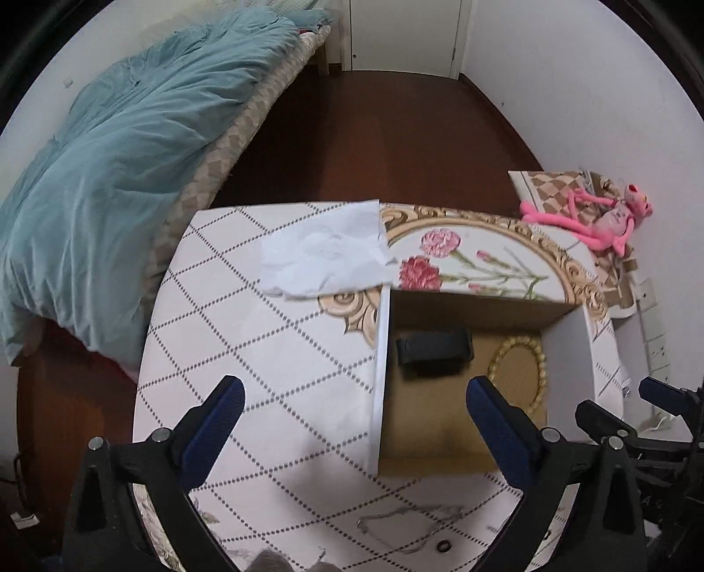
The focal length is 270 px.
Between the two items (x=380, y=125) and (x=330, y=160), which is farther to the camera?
(x=380, y=125)

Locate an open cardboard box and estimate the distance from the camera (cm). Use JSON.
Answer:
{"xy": [383, 365], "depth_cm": 15.5}

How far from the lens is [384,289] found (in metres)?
0.18

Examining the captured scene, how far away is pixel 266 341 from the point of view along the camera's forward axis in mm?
235

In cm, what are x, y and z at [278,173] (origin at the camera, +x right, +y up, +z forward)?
(-30.4, 51.0, 98.0)

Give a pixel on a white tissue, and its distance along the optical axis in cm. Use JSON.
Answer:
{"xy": [326, 260], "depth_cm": 26.1}

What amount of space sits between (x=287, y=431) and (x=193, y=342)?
0.422ft

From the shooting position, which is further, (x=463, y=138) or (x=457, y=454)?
(x=463, y=138)

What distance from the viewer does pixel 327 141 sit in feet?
3.51

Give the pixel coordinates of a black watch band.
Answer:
(434, 348)

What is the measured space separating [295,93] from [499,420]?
193.7cm

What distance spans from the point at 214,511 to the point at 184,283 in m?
0.24

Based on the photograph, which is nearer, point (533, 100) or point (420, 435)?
point (420, 435)

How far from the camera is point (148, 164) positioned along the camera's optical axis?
0.23 metres

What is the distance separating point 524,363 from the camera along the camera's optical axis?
21.9 cm

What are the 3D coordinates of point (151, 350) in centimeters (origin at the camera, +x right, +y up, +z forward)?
(-21.9, -5.5, 22.8)

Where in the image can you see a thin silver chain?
(405, 528)

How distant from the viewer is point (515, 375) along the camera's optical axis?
0.21 metres

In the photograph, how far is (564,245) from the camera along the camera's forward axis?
28.1 cm

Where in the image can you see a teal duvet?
(110, 176)

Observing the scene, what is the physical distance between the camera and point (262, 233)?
0.942ft

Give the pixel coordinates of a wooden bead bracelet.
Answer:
[519, 374]

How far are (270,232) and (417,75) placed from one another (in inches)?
86.05
